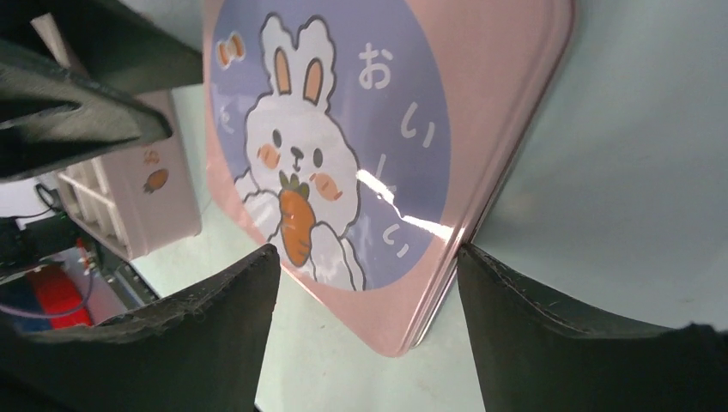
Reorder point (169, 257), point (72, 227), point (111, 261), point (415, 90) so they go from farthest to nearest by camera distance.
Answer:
point (72, 227) → point (111, 261) → point (169, 257) → point (415, 90)

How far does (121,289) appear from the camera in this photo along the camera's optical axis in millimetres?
592

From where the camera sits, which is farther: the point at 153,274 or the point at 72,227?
the point at 72,227

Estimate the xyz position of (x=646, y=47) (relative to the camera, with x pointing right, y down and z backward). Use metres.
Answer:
(0.075, -0.043, -0.098)

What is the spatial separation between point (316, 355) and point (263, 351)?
0.501ft

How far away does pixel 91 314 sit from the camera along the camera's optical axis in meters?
0.91

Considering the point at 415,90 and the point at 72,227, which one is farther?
the point at 72,227

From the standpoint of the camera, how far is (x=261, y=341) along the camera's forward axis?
0.409 ft

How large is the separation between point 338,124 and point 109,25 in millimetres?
156

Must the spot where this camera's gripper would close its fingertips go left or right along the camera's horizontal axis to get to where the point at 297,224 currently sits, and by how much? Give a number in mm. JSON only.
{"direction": "left", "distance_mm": 38}

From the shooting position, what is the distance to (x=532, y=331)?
0.08m

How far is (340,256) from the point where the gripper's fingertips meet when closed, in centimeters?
4.4

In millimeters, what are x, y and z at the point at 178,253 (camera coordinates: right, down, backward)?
(-196, 49, -380)

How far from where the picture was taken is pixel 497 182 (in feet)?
0.44

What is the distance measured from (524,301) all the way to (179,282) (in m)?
0.41

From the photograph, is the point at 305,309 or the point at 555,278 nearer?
the point at 555,278

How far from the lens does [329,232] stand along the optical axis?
191 millimetres

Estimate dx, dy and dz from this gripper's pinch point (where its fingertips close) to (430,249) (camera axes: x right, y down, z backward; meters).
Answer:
(0.027, 0.000, -0.003)

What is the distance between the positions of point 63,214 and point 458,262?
2.447ft

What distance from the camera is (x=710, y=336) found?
0.04m

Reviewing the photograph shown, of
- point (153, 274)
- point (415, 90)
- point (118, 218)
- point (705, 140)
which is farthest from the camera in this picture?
point (153, 274)

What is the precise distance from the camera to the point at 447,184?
0.452 ft

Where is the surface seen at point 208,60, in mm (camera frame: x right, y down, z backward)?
(-93, -85, -214)

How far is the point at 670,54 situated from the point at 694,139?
0.02 metres

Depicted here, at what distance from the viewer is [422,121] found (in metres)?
0.14

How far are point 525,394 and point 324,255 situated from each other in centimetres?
13.2

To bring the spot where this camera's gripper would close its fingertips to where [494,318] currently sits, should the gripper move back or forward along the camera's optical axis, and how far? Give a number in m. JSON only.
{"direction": "back", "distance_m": 0.047}
